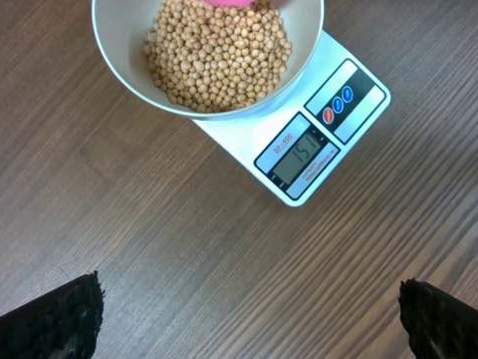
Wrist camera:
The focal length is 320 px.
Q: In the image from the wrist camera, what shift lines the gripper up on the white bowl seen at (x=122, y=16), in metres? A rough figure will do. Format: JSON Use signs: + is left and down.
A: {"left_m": 0.11, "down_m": -0.08}
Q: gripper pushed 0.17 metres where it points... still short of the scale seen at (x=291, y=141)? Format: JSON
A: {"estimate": true}
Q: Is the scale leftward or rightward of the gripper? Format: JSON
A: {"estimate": "right"}
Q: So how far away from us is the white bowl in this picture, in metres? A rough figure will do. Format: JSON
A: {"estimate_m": 0.25}
